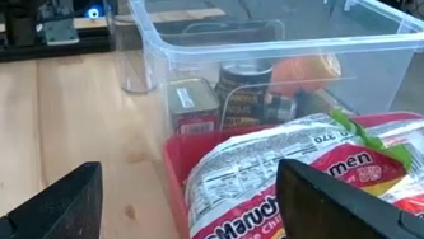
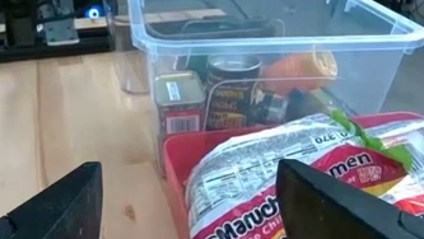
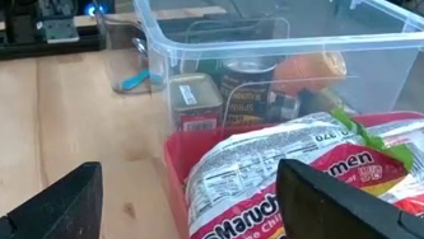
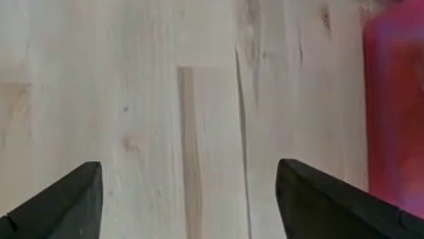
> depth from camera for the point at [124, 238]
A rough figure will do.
Around 231 mm.
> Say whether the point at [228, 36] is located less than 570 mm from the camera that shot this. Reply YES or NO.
YES.
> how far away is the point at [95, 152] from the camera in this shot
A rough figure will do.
About 227 mm.
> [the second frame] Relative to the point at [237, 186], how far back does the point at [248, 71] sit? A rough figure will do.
Approximately 96 mm.
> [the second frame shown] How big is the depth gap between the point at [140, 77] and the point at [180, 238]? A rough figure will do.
Looks like 217 mm.
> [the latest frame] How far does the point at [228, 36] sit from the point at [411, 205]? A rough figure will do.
They're about 165 mm apart.
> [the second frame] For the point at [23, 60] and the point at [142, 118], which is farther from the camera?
It's the point at [23, 60].
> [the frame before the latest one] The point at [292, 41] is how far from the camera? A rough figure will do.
341 mm.
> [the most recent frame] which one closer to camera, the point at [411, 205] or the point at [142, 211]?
the point at [142, 211]
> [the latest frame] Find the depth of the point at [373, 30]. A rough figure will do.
Looks like 336 mm.
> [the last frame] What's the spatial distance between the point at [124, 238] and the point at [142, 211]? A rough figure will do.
The distance is about 18 mm.
